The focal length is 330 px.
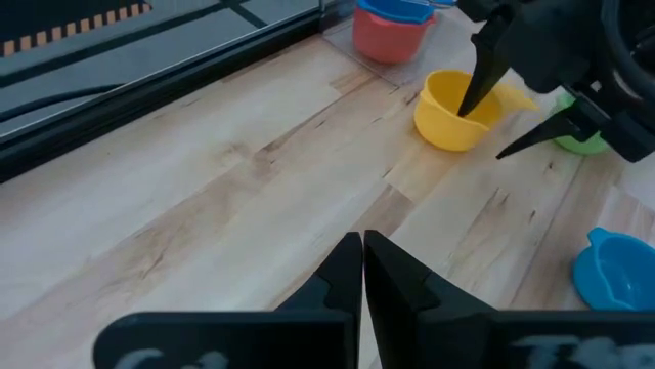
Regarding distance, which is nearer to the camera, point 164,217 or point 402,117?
point 164,217

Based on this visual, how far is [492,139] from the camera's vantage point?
1.126ft

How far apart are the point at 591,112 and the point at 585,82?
21 mm

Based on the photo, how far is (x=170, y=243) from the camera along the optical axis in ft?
0.756

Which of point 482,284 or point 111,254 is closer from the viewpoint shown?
point 111,254

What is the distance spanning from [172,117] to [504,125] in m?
0.336

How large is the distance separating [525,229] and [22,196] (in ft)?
1.289

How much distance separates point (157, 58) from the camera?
31.5 cm

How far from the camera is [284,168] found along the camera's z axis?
282 mm

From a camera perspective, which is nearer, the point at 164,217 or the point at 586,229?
the point at 164,217

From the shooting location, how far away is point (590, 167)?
343 mm

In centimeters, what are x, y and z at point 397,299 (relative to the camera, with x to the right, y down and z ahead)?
(1.4, 2.3, 6.9)

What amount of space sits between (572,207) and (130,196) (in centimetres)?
38.1

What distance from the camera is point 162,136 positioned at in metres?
0.281

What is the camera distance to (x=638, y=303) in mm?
251

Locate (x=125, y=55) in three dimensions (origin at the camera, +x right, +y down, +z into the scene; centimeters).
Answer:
(-19.6, -12.6, 31.4)

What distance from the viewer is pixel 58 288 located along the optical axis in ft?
0.667
